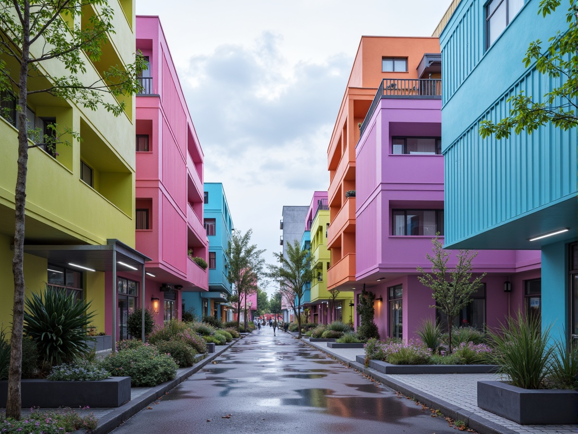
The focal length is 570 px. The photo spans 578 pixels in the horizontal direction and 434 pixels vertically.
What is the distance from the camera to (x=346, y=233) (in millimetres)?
33658

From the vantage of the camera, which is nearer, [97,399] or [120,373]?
[97,399]

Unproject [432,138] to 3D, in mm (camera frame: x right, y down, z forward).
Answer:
(6268, -3414, 25097)

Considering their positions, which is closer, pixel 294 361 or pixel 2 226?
pixel 2 226

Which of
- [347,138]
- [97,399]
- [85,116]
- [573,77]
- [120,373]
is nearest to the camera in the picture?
[573,77]

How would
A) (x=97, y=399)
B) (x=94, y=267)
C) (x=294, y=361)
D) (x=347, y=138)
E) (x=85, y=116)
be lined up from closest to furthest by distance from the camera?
1. (x=97, y=399)
2. (x=85, y=116)
3. (x=94, y=267)
4. (x=294, y=361)
5. (x=347, y=138)

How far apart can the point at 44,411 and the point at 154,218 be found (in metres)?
13.2

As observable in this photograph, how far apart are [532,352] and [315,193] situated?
57.1 meters

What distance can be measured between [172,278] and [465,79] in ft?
58.5

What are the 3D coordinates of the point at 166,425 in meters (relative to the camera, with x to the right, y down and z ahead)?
(-1.89, 3.20, 8.83)

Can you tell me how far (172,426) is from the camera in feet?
28.6

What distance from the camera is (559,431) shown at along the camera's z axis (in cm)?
768

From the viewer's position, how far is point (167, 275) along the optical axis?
2548 cm

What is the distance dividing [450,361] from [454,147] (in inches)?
229

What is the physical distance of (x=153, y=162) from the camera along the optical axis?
2212cm

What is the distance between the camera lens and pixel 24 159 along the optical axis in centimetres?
713

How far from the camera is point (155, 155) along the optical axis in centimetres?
2217

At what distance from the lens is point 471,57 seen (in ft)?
47.2

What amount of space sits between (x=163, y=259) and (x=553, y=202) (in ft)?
51.3

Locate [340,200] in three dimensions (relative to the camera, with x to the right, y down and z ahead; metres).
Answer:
(3.42, -1.09, 38.00)

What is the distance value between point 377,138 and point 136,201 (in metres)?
10.2

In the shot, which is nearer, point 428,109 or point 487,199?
point 487,199

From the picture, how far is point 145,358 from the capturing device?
12920 millimetres
